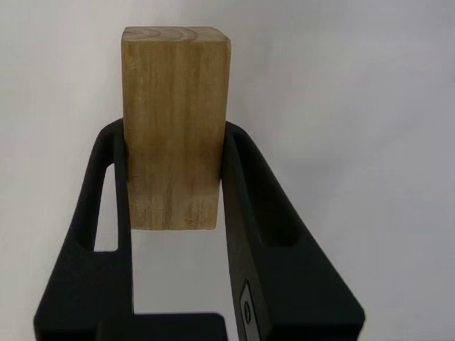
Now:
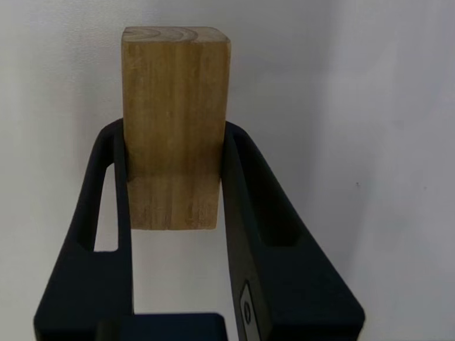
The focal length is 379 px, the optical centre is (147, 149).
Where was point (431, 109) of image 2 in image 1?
out of view
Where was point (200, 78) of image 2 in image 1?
moved
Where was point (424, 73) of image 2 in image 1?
out of view
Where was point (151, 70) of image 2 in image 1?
moved
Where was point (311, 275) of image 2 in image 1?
on the gripper
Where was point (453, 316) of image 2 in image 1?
out of view
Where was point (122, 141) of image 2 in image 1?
on the gripper
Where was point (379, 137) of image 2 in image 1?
out of view
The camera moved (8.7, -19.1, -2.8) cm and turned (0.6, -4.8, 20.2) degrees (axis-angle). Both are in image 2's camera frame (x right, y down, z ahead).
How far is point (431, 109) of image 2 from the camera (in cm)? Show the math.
Match in image 1: out of view, so can't triangulate
Depth by eye: about 13.1 cm
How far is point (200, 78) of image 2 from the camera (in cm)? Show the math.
Match in image 1: it moved, so can't triangulate
Depth by eye: about 10.1 cm
